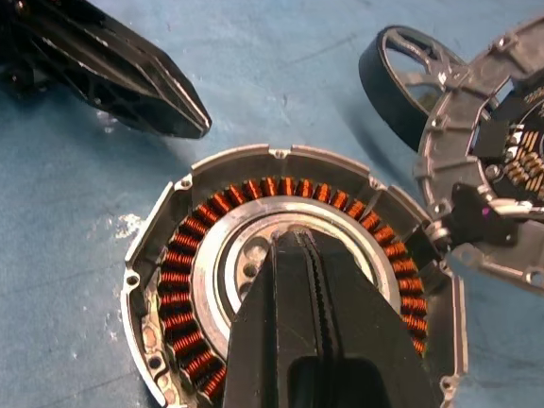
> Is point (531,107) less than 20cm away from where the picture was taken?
yes
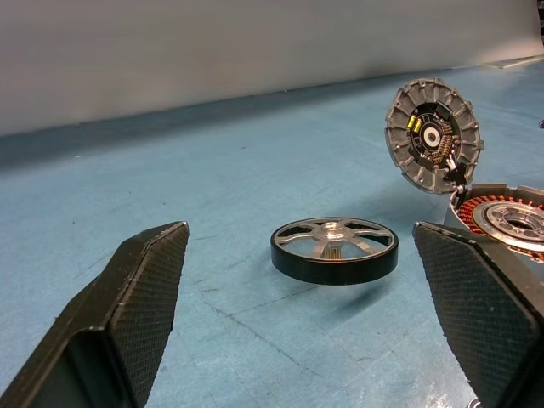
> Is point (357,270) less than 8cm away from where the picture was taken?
no
